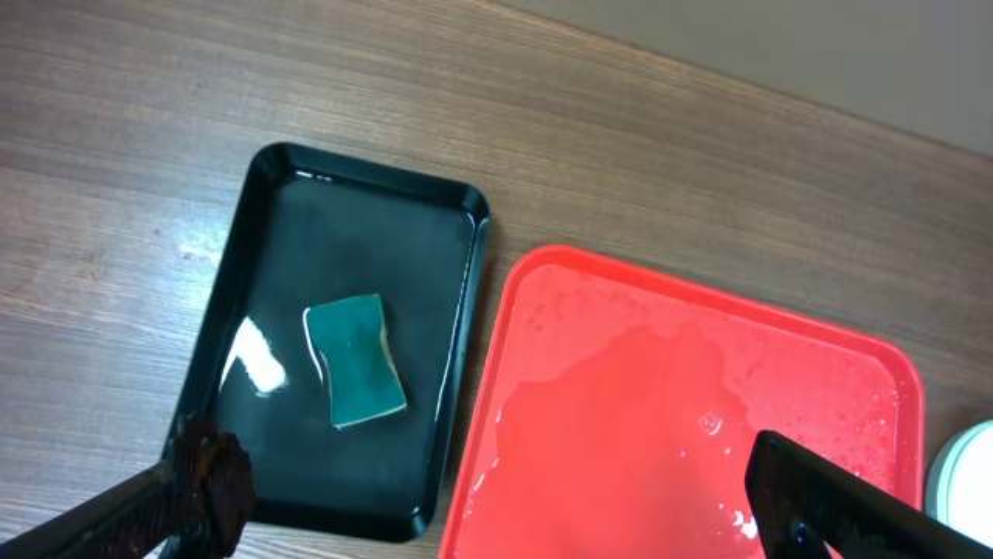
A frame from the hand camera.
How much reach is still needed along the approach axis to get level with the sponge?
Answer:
In the pointing direction, the distance still to close between the jaws and the sponge is 245 millimetres.
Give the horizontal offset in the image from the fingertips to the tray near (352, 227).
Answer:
The left/right displacement of the tray near (352, 227) relative to the tool tip is 120 millimetres left.
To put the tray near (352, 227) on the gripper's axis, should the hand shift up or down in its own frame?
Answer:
In the gripper's own frame, the vertical direction toward the tray near (352, 227) is down.
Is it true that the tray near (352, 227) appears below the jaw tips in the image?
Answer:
No.
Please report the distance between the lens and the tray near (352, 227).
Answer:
The tray near (352, 227) is at a depth of 415 millimetres.
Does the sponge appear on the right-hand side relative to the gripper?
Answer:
no
